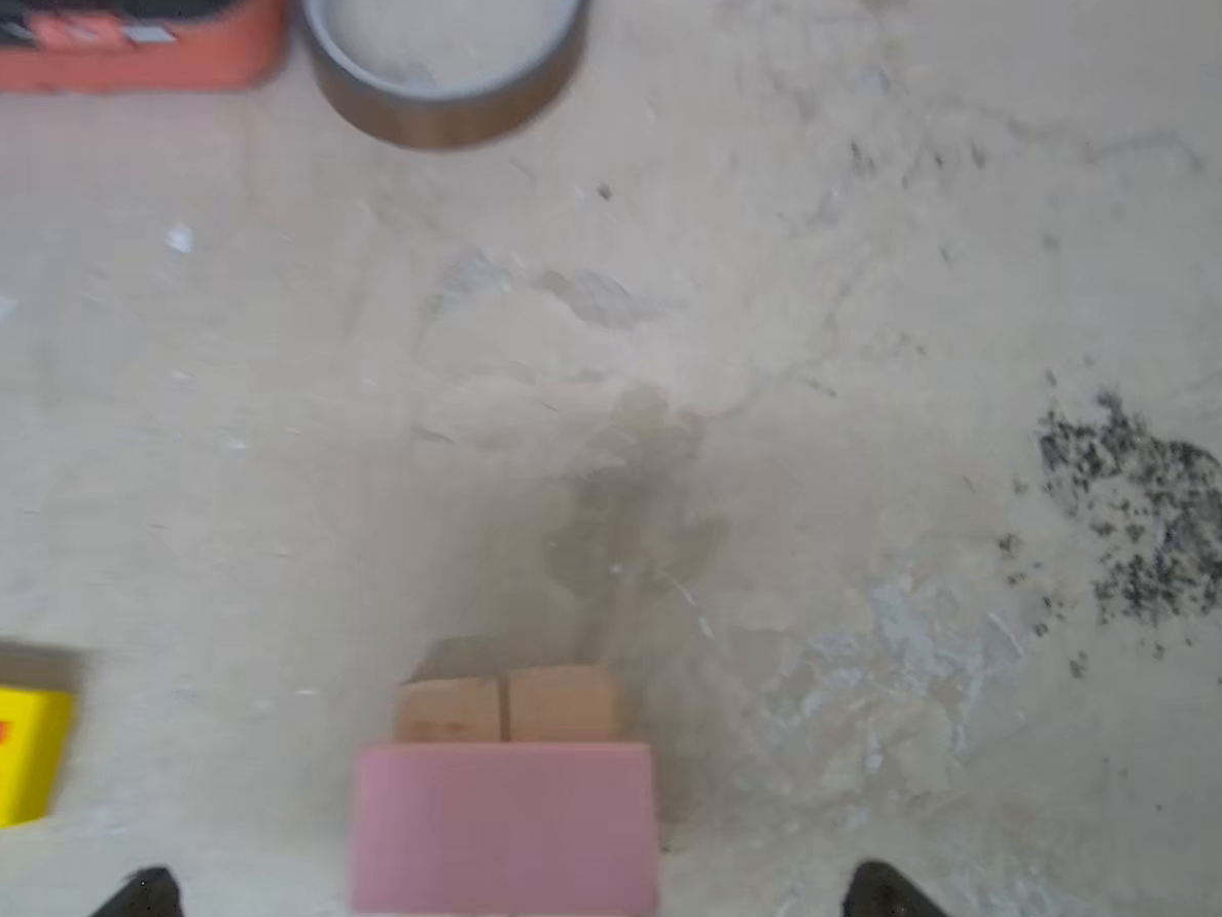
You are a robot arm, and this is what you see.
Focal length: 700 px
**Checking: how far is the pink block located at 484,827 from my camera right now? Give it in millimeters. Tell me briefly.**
The pink block located at 484,827 sits about 136 millimetres away.

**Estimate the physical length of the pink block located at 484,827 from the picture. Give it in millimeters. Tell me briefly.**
It's 59 millimetres long.

